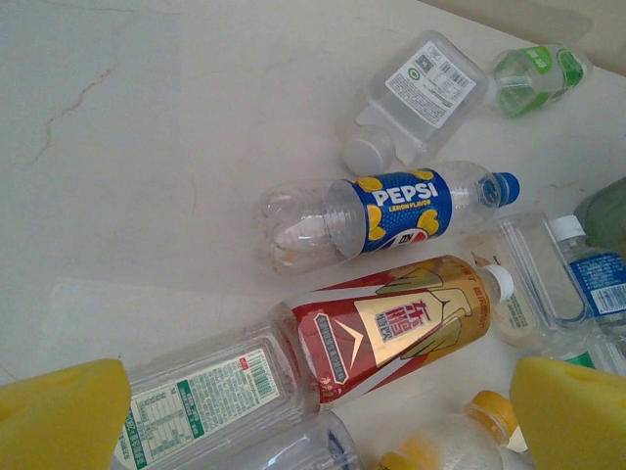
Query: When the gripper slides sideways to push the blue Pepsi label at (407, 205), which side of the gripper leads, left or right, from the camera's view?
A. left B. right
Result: B
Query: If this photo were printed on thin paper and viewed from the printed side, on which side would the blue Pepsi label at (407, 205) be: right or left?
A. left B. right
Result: B
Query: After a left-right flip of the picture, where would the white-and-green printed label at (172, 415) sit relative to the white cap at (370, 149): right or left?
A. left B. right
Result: B
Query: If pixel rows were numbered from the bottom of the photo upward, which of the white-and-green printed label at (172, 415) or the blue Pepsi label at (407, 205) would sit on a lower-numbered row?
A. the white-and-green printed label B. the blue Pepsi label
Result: A
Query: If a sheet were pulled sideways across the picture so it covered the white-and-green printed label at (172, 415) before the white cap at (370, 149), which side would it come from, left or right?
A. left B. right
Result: A
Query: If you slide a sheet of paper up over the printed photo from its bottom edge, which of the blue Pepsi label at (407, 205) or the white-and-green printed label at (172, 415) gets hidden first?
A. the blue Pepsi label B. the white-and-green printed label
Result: B
